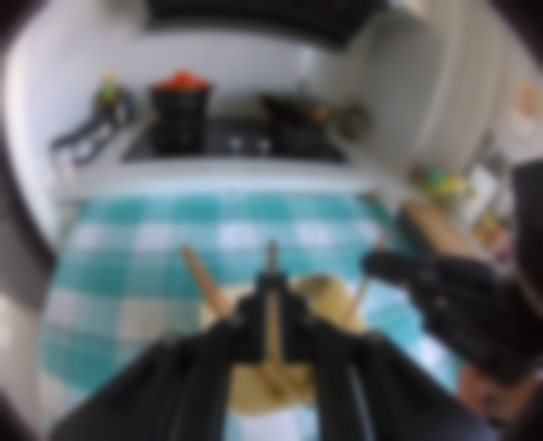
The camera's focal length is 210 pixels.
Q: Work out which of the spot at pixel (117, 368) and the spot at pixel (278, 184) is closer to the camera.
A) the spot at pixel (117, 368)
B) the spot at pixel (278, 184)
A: A
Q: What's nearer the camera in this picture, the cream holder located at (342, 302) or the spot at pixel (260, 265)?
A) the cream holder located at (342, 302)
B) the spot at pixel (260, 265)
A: A
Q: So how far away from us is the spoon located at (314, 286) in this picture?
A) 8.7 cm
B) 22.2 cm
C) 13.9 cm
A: B
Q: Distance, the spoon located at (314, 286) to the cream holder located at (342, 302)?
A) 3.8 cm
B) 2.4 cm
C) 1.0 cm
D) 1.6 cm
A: A
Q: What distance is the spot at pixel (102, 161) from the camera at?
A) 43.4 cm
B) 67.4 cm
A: A
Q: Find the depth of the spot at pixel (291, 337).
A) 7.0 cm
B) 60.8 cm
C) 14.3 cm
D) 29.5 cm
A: A
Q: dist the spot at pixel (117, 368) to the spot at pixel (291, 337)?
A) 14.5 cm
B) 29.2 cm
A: B
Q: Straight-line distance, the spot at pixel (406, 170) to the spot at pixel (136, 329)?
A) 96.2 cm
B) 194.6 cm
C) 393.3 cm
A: A
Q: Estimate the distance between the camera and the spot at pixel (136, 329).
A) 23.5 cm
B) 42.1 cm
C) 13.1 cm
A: A
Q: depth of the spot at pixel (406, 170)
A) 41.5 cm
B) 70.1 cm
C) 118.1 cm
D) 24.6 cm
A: B
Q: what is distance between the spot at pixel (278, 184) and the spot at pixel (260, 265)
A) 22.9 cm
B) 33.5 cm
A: A
